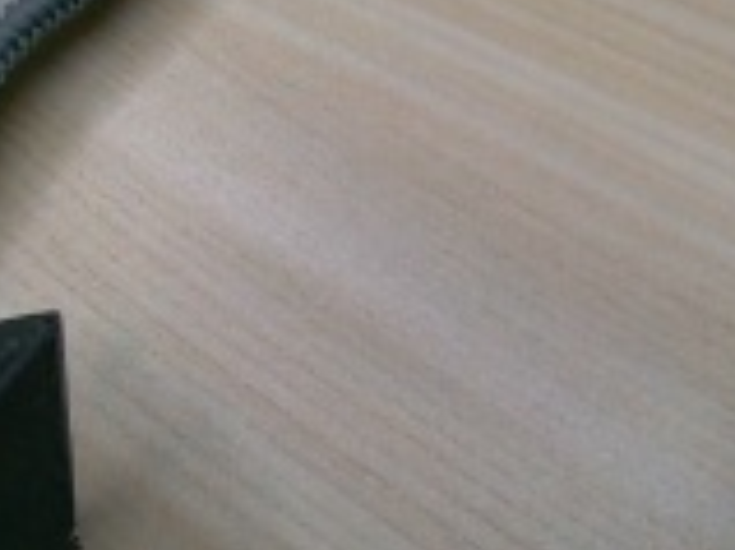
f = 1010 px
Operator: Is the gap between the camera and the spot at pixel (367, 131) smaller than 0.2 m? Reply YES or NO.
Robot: YES
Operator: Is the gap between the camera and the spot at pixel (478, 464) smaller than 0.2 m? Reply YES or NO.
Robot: YES
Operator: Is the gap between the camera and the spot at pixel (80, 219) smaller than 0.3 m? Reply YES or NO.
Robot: YES
